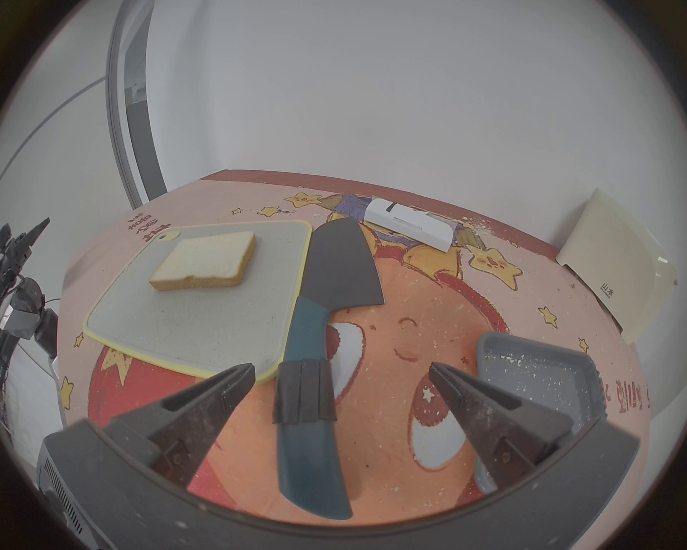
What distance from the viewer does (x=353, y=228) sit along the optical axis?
0.232 m

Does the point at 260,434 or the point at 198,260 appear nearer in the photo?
the point at 260,434

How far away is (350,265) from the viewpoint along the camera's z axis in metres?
0.175

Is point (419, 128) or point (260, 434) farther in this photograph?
point (419, 128)

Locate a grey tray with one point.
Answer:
(536, 376)

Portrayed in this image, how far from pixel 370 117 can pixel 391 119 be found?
43 millimetres

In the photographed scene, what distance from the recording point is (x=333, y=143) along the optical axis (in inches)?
14.92

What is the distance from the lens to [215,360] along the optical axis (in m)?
0.100

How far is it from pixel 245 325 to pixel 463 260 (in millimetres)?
233

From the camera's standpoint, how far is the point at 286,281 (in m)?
0.154

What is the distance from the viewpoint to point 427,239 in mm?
209

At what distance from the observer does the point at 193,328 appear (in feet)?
0.377

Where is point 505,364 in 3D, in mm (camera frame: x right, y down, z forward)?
(118, 66, 100)

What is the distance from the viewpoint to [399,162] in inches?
13.72

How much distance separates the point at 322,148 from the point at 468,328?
1.523ft

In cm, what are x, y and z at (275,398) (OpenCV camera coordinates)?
(-3.4, 6.2, 8.0)

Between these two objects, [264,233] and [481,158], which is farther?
[481,158]

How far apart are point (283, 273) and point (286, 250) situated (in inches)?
1.41
